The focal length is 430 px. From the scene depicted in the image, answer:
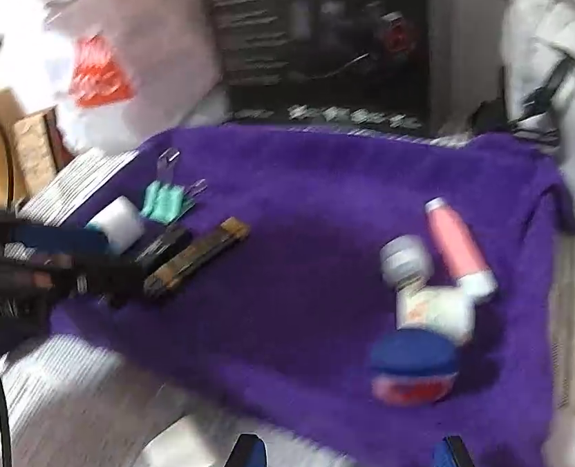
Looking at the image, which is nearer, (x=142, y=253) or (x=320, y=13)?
(x=142, y=253)

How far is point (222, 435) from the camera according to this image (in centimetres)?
18.5

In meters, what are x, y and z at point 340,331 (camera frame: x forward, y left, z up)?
(0.215, -0.027, -0.051)

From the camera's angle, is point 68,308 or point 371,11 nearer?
point 68,308

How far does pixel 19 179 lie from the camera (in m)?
0.830

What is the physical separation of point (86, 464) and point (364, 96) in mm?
353

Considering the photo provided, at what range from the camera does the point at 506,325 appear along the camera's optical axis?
0.630ft

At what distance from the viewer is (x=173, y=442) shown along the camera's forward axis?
0.530 feet

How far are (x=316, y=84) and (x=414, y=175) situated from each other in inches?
5.91

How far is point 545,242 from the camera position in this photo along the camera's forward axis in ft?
0.652

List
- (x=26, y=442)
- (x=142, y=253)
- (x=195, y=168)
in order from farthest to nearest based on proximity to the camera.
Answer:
(x=195, y=168)
(x=142, y=253)
(x=26, y=442)

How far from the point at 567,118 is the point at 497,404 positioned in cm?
17.9

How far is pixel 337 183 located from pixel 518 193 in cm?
13.1

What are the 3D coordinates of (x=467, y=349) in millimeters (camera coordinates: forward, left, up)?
(189, -88, -55)

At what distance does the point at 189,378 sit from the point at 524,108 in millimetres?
242

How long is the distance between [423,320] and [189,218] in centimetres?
20.6

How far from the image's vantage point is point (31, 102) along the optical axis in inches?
30.42

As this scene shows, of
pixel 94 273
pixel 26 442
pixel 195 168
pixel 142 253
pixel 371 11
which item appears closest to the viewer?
pixel 94 273

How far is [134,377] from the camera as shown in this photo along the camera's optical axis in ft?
0.736

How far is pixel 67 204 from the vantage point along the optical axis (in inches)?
16.67

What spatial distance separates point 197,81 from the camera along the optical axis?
0.427m

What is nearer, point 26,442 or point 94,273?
point 94,273

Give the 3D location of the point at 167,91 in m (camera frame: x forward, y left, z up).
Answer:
(0.414, 0.125, 0.151)
